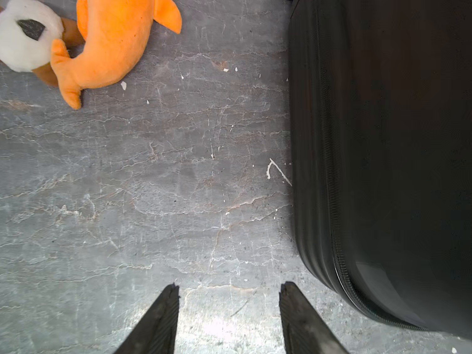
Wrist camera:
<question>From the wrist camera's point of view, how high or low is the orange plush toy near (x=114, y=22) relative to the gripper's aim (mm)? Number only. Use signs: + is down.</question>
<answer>-126</answer>
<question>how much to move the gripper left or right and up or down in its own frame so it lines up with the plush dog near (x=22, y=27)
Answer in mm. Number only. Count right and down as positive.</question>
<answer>(-209, -122)</answer>
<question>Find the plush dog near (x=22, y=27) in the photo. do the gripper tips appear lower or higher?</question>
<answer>Lower.</answer>
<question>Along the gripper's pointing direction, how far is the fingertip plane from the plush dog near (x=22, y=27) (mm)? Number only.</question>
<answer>193</answer>
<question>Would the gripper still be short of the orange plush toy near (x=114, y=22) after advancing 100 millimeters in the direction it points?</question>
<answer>Yes.</answer>
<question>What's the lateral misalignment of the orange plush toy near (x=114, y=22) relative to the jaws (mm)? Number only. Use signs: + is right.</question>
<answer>-115</answer>
